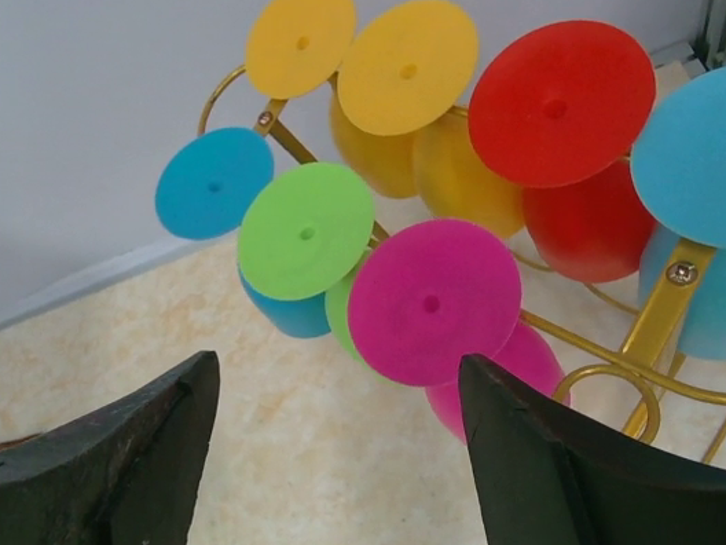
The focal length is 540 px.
<question>Say how much deeper the point at x=631, y=306 sits than the point at x=303, y=252. I need it in centimeters.</question>
<answer>24.9 cm.</answer>
<question>What's the distance from my viewpoint to the point at x=303, y=390, in centimeters?</question>
<answer>61.4 cm.</answer>
<question>What's the depth to the point at x=245, y=120, in centimeters?</question>
<answer>61.9 cm.</answer>
<question>Estimate the distance between the camera and the point at x=521, y=0. I need it in centimeters.</question>
<answer>54.4 cm.</answer>
<question>Which is at a greater distance from the camera, the point at x=332, y=50 or the point at x=505, y=43?</question>
<answer>The point at x=505, y=43.</answer>
<question>how far away is the point at x=332, y=50 from the point at x=521, y=0
I need it in centimeters.</question>
<answer>33.4 cm.</answer>
